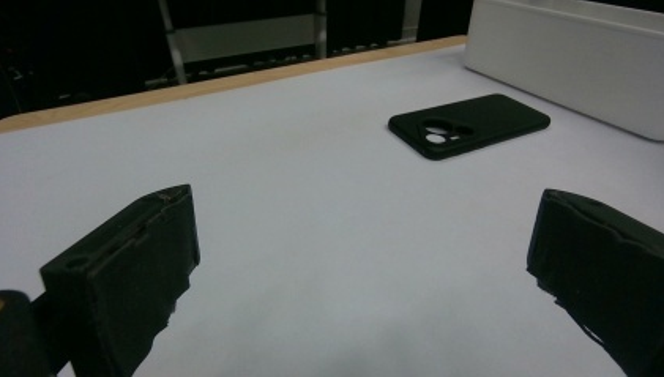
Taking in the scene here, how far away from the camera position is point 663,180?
0.290 meters

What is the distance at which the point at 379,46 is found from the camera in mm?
2586

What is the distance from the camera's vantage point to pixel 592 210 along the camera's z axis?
7.3cm

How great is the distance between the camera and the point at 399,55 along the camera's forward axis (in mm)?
588

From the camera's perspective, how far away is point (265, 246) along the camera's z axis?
22.3cm

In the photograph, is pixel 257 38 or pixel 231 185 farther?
pixel 257 38

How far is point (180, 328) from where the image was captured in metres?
0.177

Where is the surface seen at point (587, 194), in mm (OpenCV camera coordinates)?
(205, 5, 273)

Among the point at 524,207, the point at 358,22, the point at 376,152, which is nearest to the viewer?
the point at 524,207

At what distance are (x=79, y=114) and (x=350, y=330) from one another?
0.418 m

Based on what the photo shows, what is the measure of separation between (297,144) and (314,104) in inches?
3.50

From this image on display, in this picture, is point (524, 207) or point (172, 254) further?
point (524, 207)

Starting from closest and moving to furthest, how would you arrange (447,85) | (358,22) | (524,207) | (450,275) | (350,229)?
(450,275) < (350,229) < (524,207) < (447,85) < (358,22)

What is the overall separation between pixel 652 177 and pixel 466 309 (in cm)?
23.9

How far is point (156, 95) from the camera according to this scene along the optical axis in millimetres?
450

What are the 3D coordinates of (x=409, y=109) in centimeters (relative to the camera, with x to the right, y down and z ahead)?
(8.7, -8.9, 38.7)

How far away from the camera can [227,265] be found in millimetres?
210

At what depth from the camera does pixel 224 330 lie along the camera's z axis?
17.7 centimetres

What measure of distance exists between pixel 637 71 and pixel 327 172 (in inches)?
12.48

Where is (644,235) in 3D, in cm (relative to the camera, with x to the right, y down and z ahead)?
(5.9, 0.9, 6.4)

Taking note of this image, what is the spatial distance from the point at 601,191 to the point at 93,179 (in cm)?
41.2

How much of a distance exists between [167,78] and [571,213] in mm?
1881
